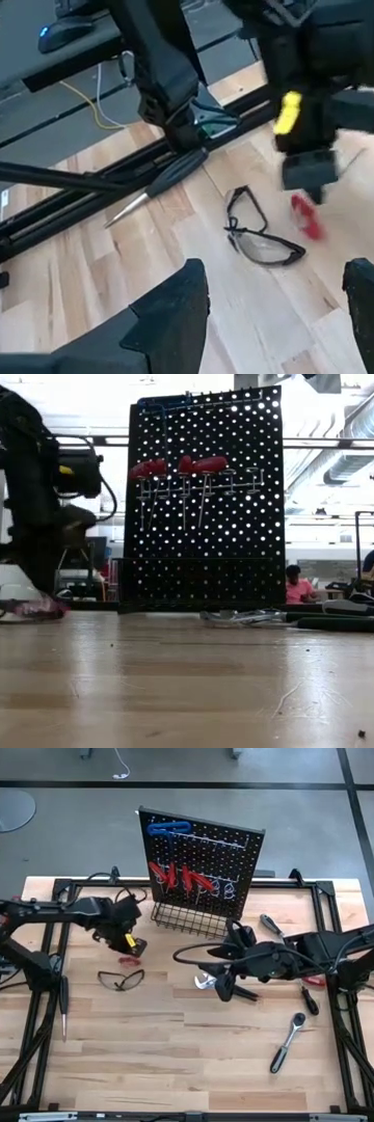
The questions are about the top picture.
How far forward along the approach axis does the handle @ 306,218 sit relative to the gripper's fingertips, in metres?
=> 0.359 m
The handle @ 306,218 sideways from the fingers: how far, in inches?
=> Right: 2.8 in
